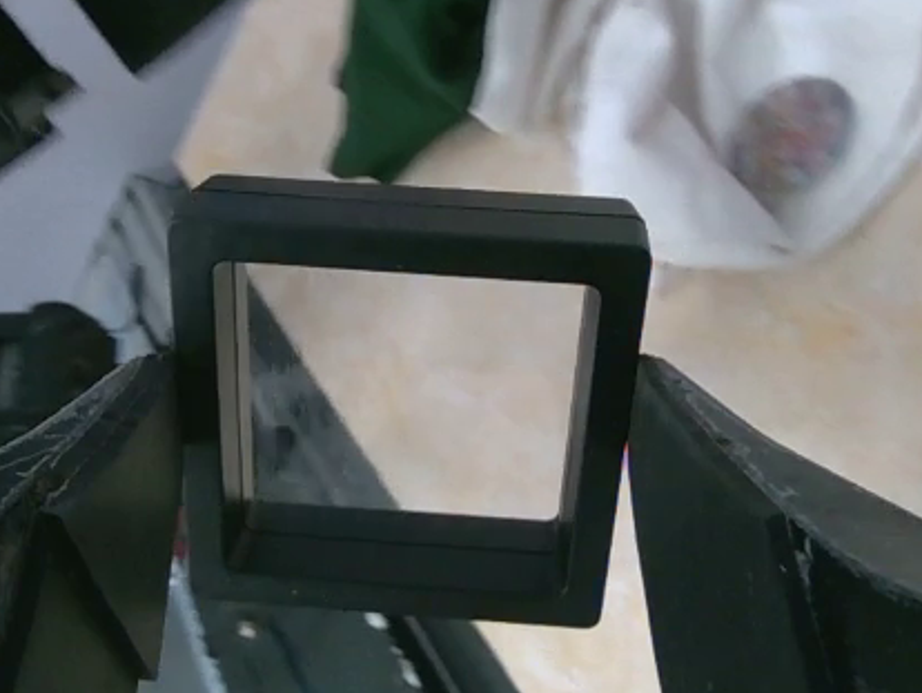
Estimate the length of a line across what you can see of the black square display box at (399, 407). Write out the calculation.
Actual size ≈ 7.0 cm
Edges: (386, 611), (414, 189)
Size in pixels = √((414 − 386)² + (611 − 189)²) = 423 px
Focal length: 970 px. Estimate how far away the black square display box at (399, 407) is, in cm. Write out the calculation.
Depth = focal length × actual size / size in pixels = 970 × 7.0 / 423 = 16.1 cm
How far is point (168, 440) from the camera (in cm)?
12.7
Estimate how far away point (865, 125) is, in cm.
30.9
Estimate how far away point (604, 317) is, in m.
0.14
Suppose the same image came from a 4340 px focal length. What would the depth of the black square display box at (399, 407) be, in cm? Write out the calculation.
Depth = focal length × actual size / size in pixels = 4340 × 7.0 / 423 = 71.8 cm
